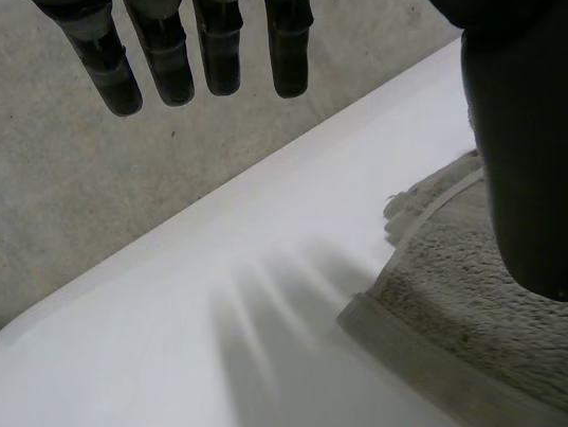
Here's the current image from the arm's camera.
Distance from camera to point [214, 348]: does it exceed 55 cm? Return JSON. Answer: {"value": false}
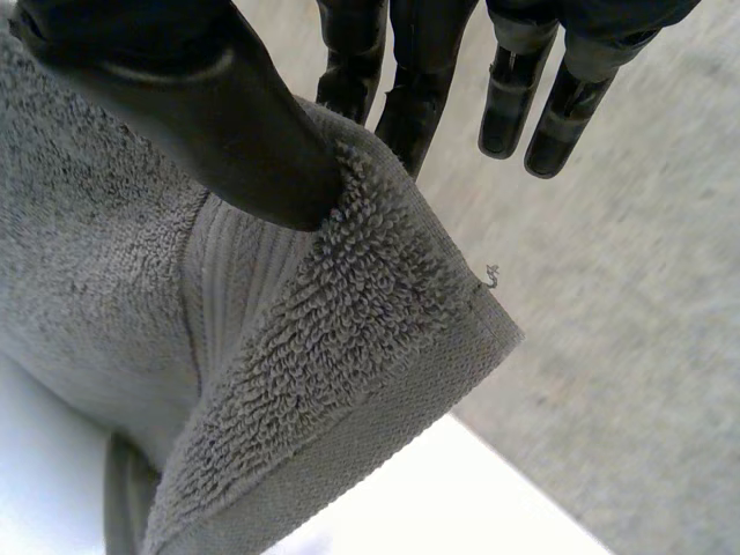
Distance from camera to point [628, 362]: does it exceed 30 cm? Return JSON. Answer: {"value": true}
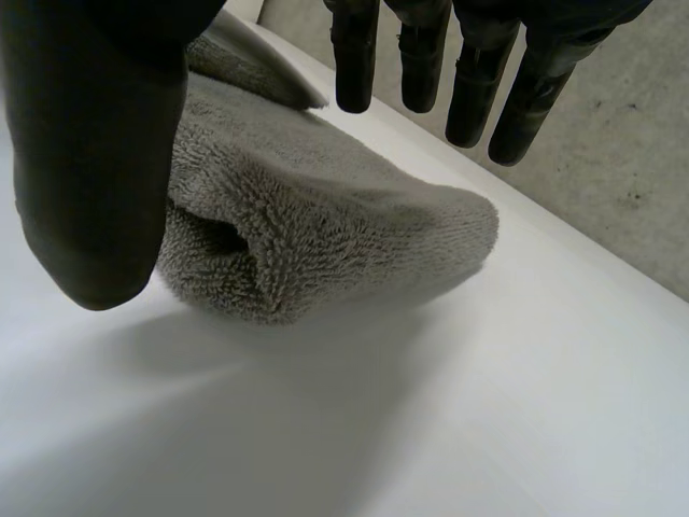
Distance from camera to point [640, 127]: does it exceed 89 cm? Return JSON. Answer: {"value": false}
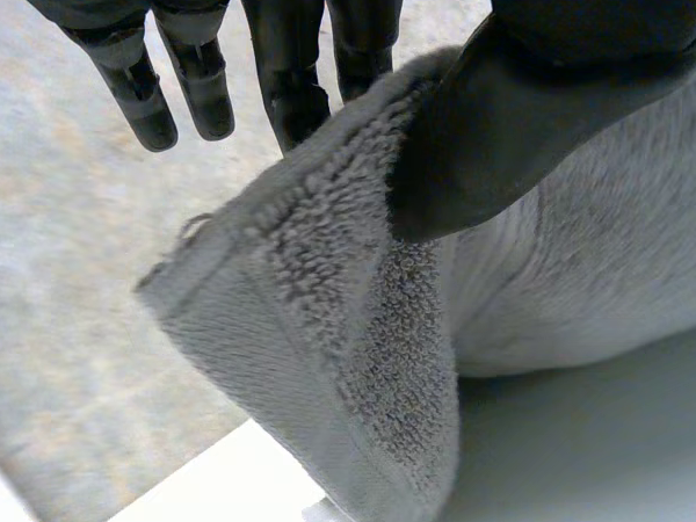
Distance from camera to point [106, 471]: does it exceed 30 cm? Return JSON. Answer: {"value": true}
